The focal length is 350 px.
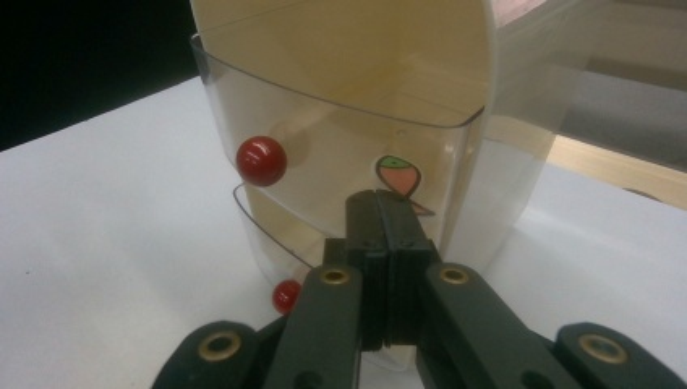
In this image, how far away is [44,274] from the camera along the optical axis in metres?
0.257

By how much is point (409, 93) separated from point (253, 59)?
14.1 centimetres

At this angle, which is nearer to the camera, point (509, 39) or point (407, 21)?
point (509, 39)

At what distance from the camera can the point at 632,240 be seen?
0.264 meters

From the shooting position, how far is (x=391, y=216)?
0.087 m

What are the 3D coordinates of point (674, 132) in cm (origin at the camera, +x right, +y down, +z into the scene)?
(114.5, -21.5, 120.7)

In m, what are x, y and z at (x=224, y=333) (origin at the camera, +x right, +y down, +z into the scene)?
(-0.019, 0.023, 0.057)

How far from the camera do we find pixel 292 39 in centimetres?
18.4

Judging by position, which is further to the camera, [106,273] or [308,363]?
[106,273]

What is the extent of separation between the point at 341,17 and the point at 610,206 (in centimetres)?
26.5

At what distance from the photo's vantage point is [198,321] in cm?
22.6

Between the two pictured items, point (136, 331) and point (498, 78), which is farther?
point (136, 331)

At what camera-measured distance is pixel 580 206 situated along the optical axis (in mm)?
292

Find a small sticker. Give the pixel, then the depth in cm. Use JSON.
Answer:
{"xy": [397, 175], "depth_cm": 9.0}

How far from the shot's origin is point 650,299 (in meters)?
0.228

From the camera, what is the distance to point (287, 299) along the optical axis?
0.553 feet

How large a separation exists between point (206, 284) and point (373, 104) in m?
0.176

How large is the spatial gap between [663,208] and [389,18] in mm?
271
